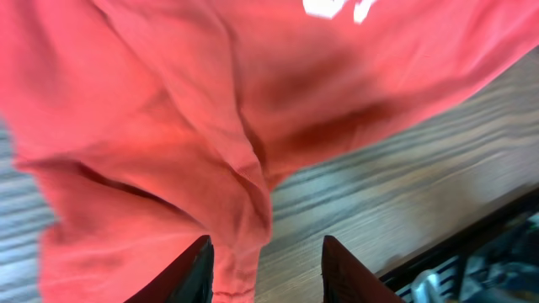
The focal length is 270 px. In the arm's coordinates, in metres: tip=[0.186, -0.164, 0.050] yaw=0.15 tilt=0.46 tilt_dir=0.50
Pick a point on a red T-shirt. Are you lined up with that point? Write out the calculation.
Red T-shirt: at (177, 99)
Spot straight below the gripper: (223, 188)
Offset right in the image ≈ -0.019 m
Offset up in the image ≈ 0.046 m
Image right, in the arm's axes = (cos(yaw), sin(yaw)) = (cos(0.15), sin(0.15)) = (0.989, 0.149)
Image up, in the arm's axes = (-sin(yaw), cos(yaw)) = (-0.149, 0.989)
Move = offset right × image right + offset up × image up = -0.019 × (0.989, 0.149) + 0.046 × (-0.149, 0.989) = (-0.026, 0.043) m
New position = tip + move = (0.186, -0.164) + (-0.026, 0.043) = (0.160, -0.121) m
Distance to move = √((-0.026)² + 0.043²) = 0.050 m
Lined up (within 0.02 m)? 0.050 ≥ 0.02, so no
